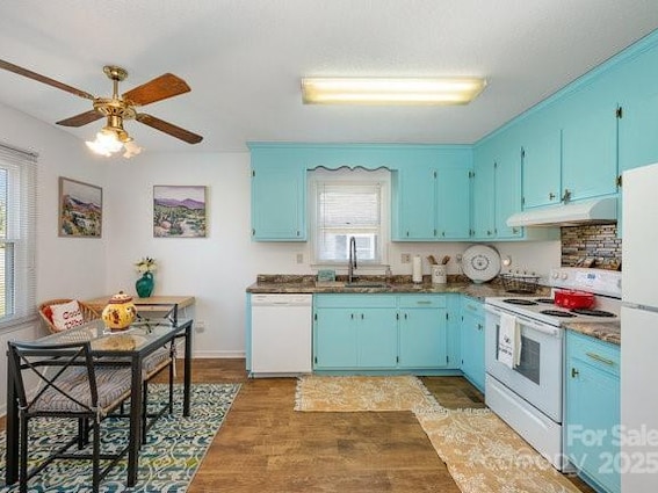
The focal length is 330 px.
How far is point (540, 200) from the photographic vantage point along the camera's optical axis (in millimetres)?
2706

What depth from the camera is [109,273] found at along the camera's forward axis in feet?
12.6

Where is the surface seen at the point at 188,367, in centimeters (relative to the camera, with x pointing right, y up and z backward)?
(-113, -96, -259)

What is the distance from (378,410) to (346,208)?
220cm

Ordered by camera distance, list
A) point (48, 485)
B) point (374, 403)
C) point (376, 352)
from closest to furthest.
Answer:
point (48, 485)
point (374, 403)
point (376, 352)

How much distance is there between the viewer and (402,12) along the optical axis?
1.61m

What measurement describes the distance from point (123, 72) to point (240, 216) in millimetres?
2060

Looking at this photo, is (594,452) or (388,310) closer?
(594,452)

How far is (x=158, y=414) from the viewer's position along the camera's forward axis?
237cm

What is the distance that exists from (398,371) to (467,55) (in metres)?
2.81

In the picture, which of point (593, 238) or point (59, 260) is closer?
point (593, 238)

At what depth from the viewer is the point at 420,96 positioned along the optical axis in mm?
2375

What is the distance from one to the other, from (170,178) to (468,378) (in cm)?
394

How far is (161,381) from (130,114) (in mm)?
2558

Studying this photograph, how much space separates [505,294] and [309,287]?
1830 mm

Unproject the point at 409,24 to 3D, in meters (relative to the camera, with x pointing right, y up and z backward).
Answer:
(0.41, 1.13, -1.70)

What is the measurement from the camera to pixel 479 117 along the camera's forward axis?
9.66 feet

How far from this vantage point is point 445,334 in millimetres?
3406

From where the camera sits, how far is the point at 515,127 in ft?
9.84

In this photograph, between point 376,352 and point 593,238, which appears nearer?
point 593,238

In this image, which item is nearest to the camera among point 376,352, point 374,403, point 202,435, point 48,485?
point 48,485

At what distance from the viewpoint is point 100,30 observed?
1.69 m

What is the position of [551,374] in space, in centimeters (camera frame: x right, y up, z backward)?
(136, -78, -208)
